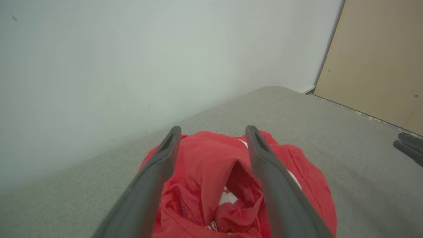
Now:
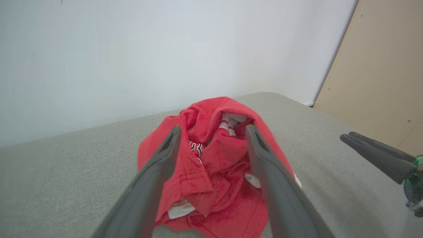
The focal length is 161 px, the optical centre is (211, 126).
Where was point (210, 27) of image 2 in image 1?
[199, 24]
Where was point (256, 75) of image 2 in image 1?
[254, 69]
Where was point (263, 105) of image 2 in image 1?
[268, 104]
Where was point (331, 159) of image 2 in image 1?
[357, 164]
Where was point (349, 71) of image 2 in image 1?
[348, 51]
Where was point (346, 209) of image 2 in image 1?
[386, 230]
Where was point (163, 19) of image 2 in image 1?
[143, 22]
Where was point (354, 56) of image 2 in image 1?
[352, 34]
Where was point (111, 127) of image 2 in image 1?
[101, 161]
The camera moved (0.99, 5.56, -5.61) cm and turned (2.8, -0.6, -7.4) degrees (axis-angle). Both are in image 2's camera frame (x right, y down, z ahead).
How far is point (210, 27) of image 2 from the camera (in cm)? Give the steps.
Same point in image 1: (199, 24)
Lens distortion: small
Without the rotation = (199, 24) rotated by (-2.8, 0.6, 7.4) degrees = (213, 34)
Parallax in y = 34 - 27 = 7 px, too small to triangulate
Estimated depth ≈ 55.3 cm
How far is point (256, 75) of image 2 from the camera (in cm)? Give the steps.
Same point in image 1: (254, 69)
Lens distortion: small
Without the rotation = (254, 69) rotated by (-2.8, 0.6, 7.4) degrees = (262, 84)
Parallax in y = 84 - 75 = 9 px, too small to triangulate
Estimated depth ≈ 79.2 cm
